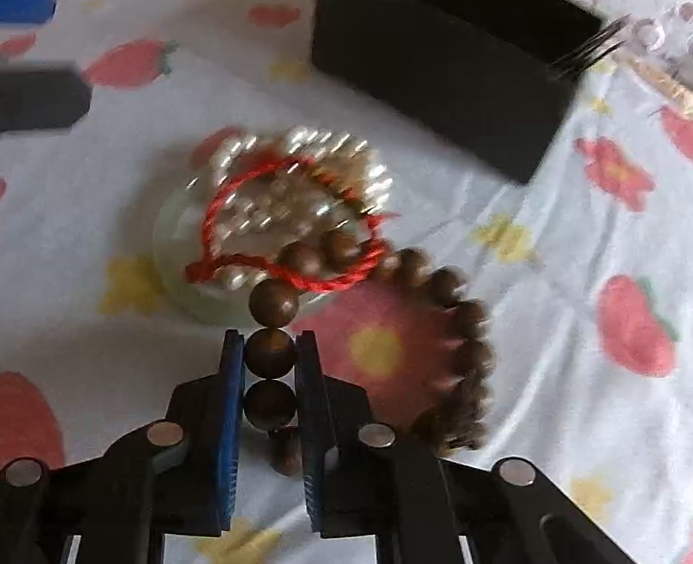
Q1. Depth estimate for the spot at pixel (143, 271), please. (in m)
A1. 0.15m

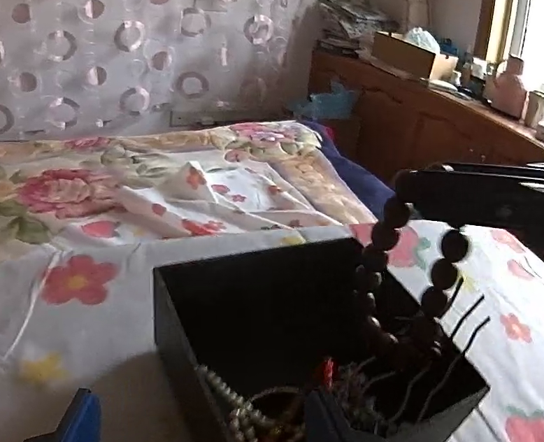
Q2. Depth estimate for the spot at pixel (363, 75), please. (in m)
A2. 1.92m

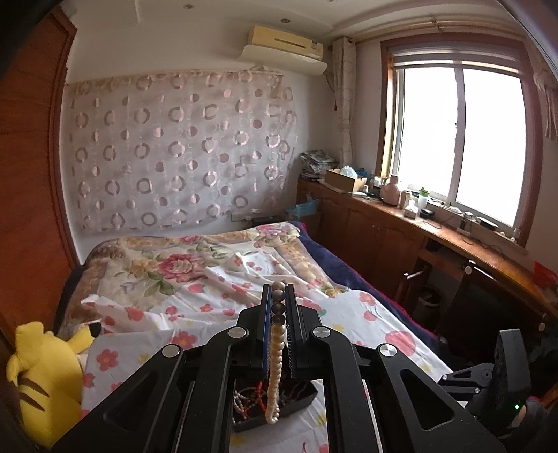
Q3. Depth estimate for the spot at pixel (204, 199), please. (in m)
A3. 1.98m

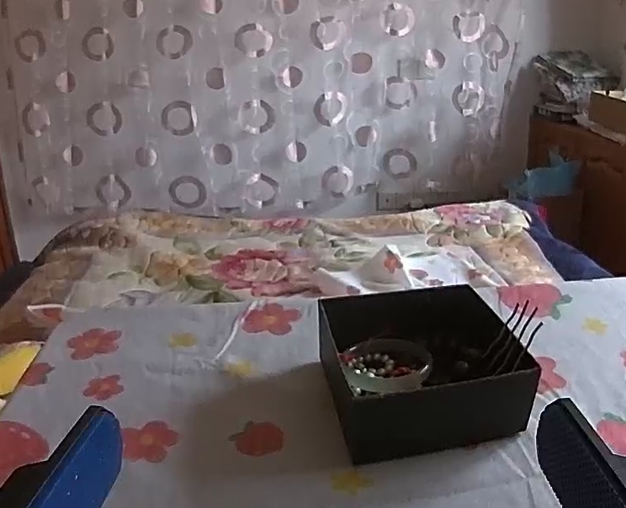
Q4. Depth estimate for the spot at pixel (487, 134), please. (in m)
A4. 2.25m

